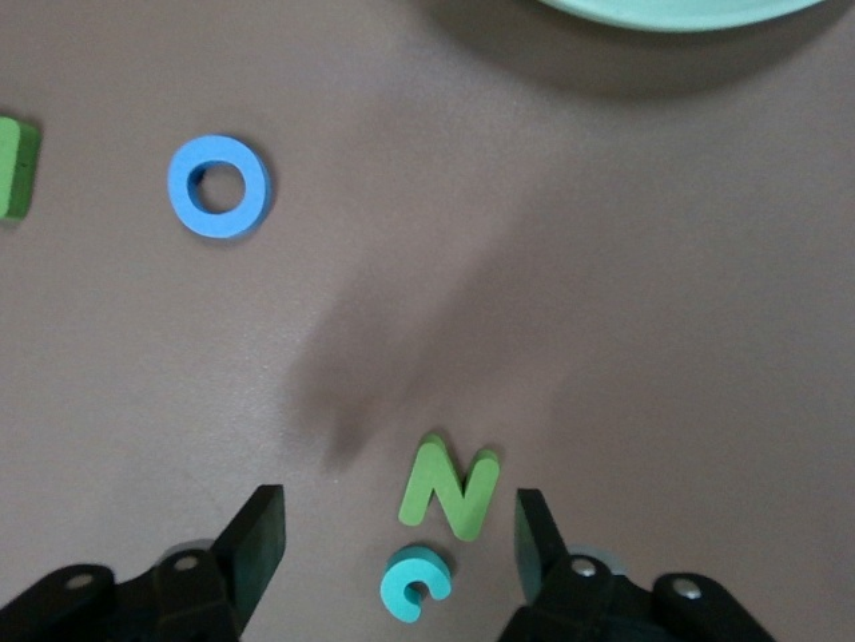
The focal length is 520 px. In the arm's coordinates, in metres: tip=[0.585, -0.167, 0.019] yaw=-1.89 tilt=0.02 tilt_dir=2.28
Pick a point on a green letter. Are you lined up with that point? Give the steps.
Green letter: pixel (434, 475)
Going straight down, the gripper lands at: (403, 498)
Gap right in the image ≈ 0.012 m
Gap up in the image ≈ 0.008 m
Image right, in the arm's axes = (cos(yaw), sin(yaw)) = (cos(-1.89), sin(-1.89)) = (-0.314, -0.949)
Image up, in the arm's axes = (-sin(yaw), cos(yaw)) = (0.949, -0.314)
Move = gap right × image right + gap up × image up = 0.012 × (-0.314, -0.949) + 0.008 × (0.949, -0.314) = (0.004, -0.014) m
Goal = tip + move = (0.585, -0.167) + (0.004, -0.014) = (0.589, -0.181) m
Length of the move = √(0.004² + (-0.014)²) = 0.015 m
Lined up (within 0.02 m)? 0.015 < 0.02, so yes
